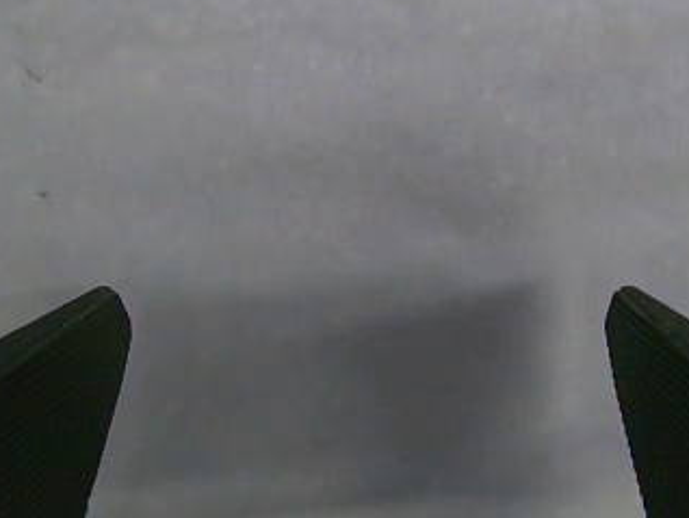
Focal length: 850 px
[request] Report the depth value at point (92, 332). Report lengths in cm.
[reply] around 13.6 centimetres
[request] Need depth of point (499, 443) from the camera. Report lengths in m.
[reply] around 0.173 metres
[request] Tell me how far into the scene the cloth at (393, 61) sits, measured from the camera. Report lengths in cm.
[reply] around 16.5 centimetres
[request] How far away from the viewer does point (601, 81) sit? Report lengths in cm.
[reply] around 16.6 centimetres
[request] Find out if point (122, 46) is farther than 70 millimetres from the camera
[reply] yep
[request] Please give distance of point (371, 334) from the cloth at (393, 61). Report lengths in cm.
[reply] around 5.4 centimetres
